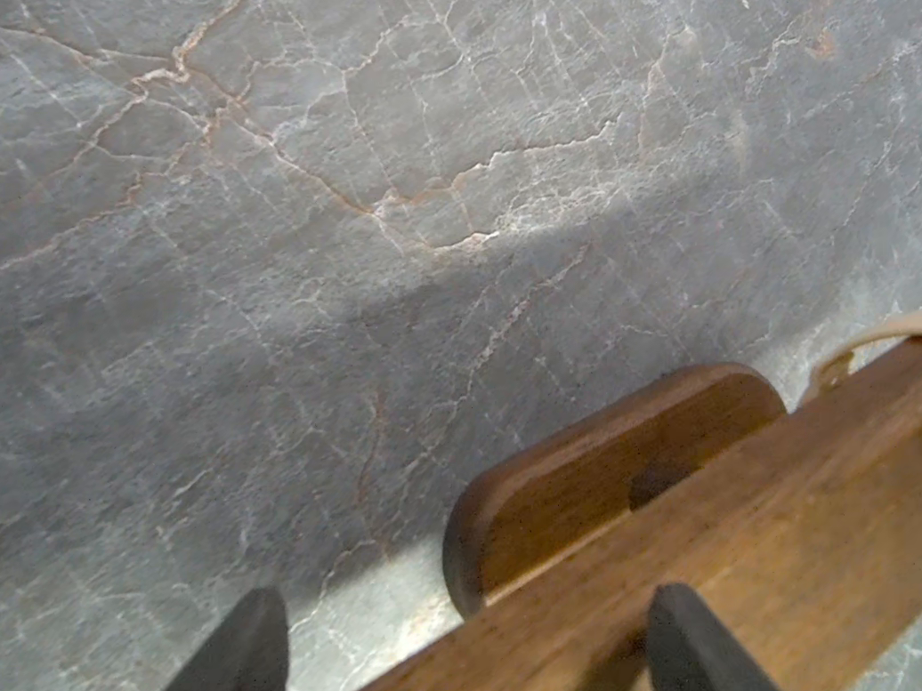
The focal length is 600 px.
- By how much, and which way, is the brown wooden stand at pixel 831,523 off to the side of the gripper? (Unit: cm)
- 7.2 centimeters to the right.
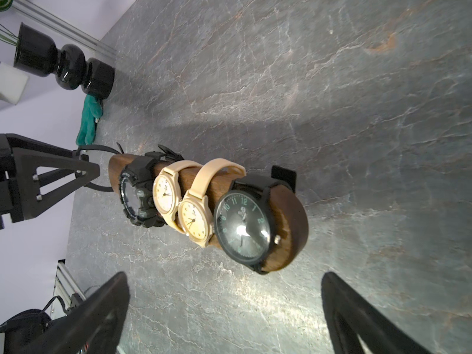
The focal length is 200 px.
- By how much, and which way, is the wooden stand at pixel 291,221 off to the side of the gripper? (Unit: cm)
- 3.5 centimeters to the right.
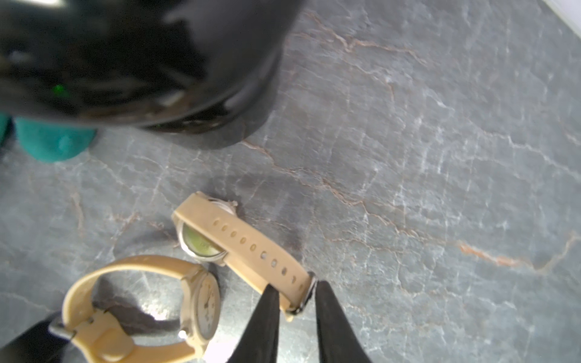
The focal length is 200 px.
- By how much, and which way, is the cream watch at pixel 89,325 off to the side of the gripper? (Unit: cm)
- 10.8 centimeters to the left.
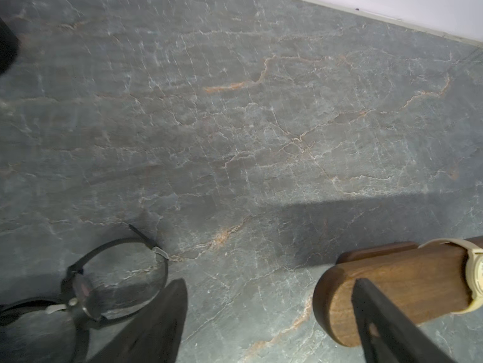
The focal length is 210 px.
- By how much, and which way, is the cream watch at pixel 480,272 off to the side of the gripper? (Unit: cm)
- 18.5 centimeters to the right.
